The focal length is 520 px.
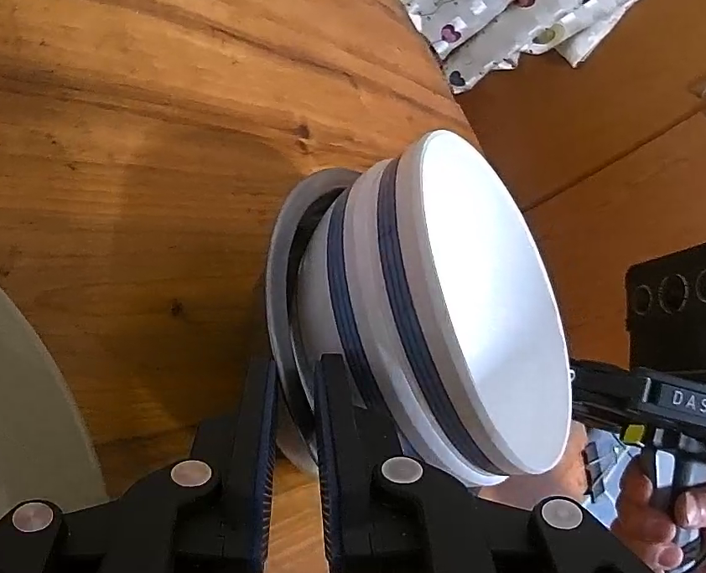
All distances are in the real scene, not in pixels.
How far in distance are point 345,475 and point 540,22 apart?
1.045 meters

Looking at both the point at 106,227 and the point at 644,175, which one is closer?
the point at 106,227

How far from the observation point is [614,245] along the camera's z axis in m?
0.964

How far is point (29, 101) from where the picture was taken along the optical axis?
0.154 meters

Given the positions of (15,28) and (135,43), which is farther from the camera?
(135,43)

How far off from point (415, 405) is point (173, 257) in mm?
109

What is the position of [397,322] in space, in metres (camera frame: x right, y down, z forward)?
(0.010, 0.008, 0.119)

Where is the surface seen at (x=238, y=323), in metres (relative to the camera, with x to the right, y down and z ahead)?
(-0.044, 0.015, 0.195)

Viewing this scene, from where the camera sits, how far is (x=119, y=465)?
0.140 m

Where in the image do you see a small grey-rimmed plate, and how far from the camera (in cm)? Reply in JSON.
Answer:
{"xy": [290, 265], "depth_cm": 14.2}

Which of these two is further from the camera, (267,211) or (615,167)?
(615,167)

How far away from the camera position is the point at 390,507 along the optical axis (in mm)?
78

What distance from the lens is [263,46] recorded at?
280 mm

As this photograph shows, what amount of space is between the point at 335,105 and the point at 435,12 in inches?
31.43

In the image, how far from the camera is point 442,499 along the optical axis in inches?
2.97

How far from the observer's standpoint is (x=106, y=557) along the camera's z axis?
57 millimetres

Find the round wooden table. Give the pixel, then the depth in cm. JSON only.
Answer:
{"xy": [2, 12], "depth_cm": 15.2}

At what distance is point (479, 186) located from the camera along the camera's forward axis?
159 millimetres

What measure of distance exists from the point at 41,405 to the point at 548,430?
14.0 cm
